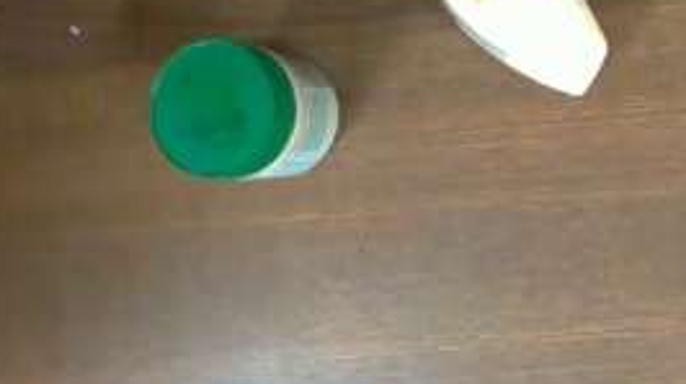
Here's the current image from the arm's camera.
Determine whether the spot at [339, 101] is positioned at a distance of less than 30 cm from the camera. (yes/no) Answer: No
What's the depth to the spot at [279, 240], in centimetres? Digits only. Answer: 48.7
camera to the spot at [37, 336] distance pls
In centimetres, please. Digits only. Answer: 55.0
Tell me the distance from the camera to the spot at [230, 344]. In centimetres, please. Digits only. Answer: 50.0
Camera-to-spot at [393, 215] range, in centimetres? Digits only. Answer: 46.0
